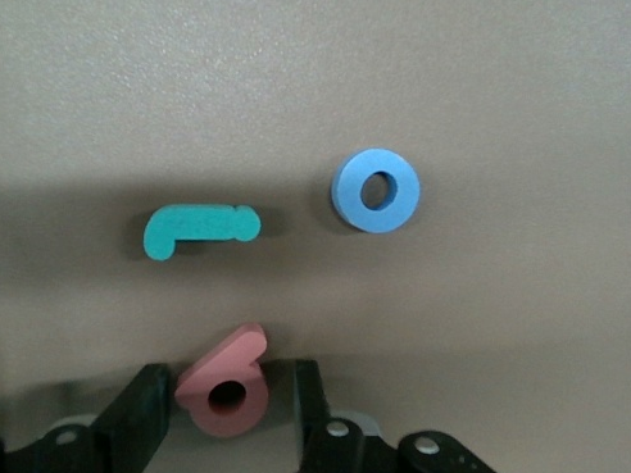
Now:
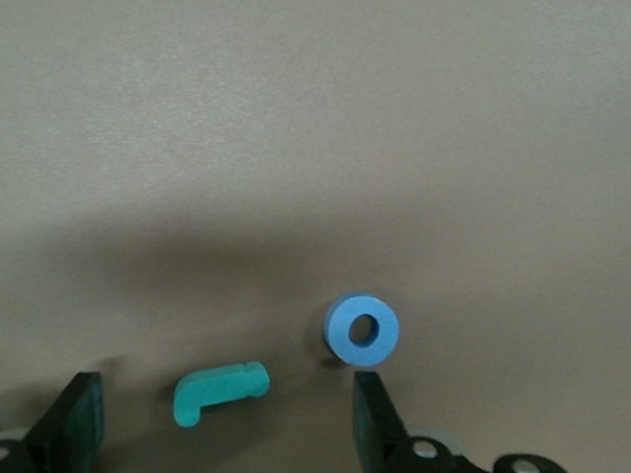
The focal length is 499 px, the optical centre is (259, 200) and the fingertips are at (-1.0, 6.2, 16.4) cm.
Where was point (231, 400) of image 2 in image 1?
[213, 239]
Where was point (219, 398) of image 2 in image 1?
[199, 234]
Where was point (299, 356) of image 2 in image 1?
[300, 211]
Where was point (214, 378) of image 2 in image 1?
[196, 214]
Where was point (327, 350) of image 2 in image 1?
[332, 210]
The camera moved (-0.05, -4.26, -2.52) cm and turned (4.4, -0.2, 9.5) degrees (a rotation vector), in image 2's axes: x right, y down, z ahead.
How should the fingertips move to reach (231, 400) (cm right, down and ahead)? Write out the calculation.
Same point in image 1: (213, 239)
Lens distortion: small
Without the rotation = (213, 239) rotated by (-4.4, 0.2, -9.5) degrees = (225, 285)
Shift in y = 285 - 400 = -115 px
Pixels from centre = 285 - 200 = 85 px
Depth = (focal length * move down - pixels from centre * move ahead) / shift = (499 * (-4.26) - 85 * (-2.52)) / (-115) = (-2125.74 - (-214.2)) / (-115) = -1911.54 / (-115) = 16.6 cm
Right of the camera = (x - centre x) * depth / focal length = (231 - 259) * 16.6 / 499 = -0.9 cm
Down from the camera = (y - centre y) * depth / focal length = (400 - 200) * 16.6 / 499 = 6.7 cm
Offset = (right, down, depth) - fingertips = (-0.9, 6.7, 16.6) - (-1.0, 6.2, 16.4) = (0.1, 0.5, 0.2) cm
Would the fingertips close on that exact spot? yes
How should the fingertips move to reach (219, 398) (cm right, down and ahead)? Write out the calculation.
Same point in image 1: (199, 234)
Lens distortion: small
Without the rotation = (199, 234) rotated by (-4.4, 0.2, -9.5) degrees = (210, 282)
Shift in y = 282 - 398 = -116 px
Pixels from centre = 282 - 200 = 82 px
Depth = (focal length * move down - pixels from centre * move ahead) / shift = (499 * (-4.26) - 82 * (-2.52)) / (-116) = (-2125.74 - (-206.64)) / (-116) = -1919.1 / (-116) = 16.5 cm
Right of the camera = (x - centre x) * depth / focal length = (219 - 259) * 16.5 / 499 = -1.3 cm
Down from the camera = (y - centre y) * depth / focal length = (398 - 200) * 16.5 / 499 = 6.5 cm
Offset = (right, down, depth) - fingertips = (-1.3, 6.5, 16.5) - (-1.0, 6.2, 16.4) = (-0.3, 0.3, 0.1) cm
Would the fingertips close on that exact spot? yes
